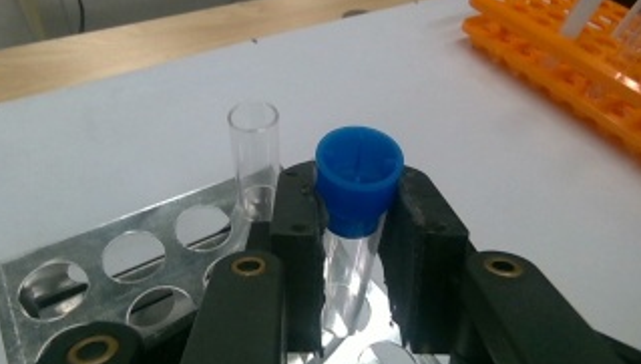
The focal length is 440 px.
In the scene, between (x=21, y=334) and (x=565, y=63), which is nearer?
(x=21, y=334)

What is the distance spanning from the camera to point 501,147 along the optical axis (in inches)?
12.49

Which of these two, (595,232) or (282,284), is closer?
(282,284)

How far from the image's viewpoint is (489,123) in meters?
0.336

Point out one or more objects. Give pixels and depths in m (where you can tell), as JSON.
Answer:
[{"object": "uncapped clear tube", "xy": [254, 153]}, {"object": "blue cap", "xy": [360, 177]}, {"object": "metal rack", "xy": [81, 284], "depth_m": 0.123}]

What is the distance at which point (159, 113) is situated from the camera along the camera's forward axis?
28.8 cm

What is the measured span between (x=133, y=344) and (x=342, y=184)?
0.165 ft

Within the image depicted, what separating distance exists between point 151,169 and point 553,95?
0.319 meters

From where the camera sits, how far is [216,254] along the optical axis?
136 mm

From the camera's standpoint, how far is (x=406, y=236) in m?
0.085

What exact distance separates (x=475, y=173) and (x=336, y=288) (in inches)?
8.53

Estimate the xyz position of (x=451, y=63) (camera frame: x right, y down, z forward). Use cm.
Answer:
(11.5, -10.4, 39.1)

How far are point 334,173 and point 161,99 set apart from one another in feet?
0.792

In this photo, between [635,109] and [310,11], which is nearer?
[635,109]

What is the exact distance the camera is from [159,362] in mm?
63

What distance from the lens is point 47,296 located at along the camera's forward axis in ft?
0.394

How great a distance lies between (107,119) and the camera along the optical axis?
27.7 cm

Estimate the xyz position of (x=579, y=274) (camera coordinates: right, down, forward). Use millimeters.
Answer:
(145, 52, 248)
